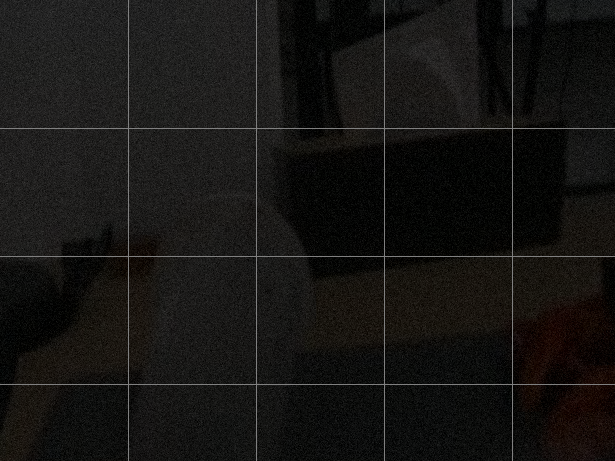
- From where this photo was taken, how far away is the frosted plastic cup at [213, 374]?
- 28.8 centimeters
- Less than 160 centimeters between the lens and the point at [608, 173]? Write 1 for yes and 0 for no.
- 0
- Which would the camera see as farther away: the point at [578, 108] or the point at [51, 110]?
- The point at [578, 108]
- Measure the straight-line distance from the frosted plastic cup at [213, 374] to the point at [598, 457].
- 16.1 centimeters
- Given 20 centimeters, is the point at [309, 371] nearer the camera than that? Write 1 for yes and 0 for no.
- 0
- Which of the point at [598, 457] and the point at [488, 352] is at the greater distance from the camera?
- The point at [488, 352]
